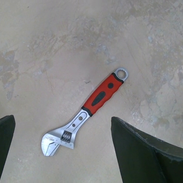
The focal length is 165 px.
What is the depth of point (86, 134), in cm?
35.7
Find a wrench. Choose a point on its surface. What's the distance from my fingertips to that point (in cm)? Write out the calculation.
Where the fingertips would meet: at (62, 119), depth ~ 14.8 cm
Wrench: at (85, 112), depth ~ 35.3 cm
Ahead = object depth - fingertip depth = 35.3 - 14.8 = 20.5 cm
Right of the fingertips ~ 4.1 cm
Down from the fingertips ~ 1.9 cm
Distance = sqrt(ahead**2 + right**2 + down**2) = sqrt(20.5**2 + 4.1**2 + 1.9**2) = 21.0 cm
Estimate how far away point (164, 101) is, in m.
0.37
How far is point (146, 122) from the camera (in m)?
0.36
